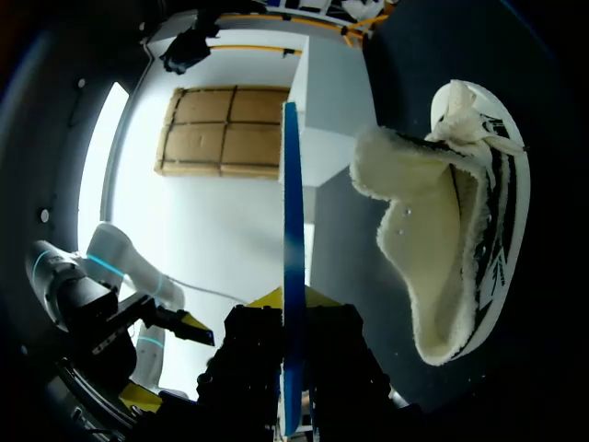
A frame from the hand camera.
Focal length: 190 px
Could you estimate how far the spot at <389, 339> is from the camera? [m] Return JSON.
Answer:
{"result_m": 0.23}
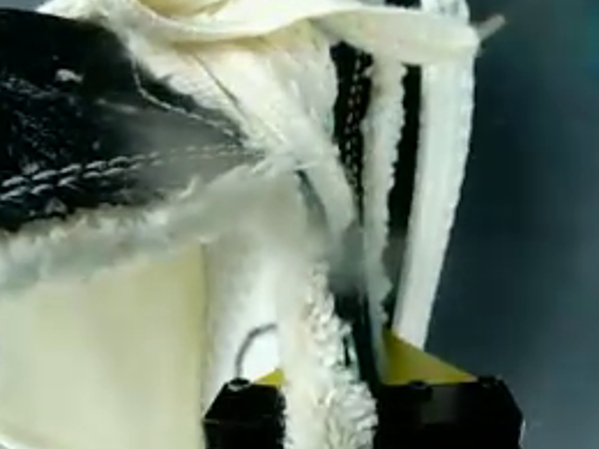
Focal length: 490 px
Could you estimate how far the spot at <577, 311> is from the camera? [m] Return JSON.
Answer:
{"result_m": 0.24}
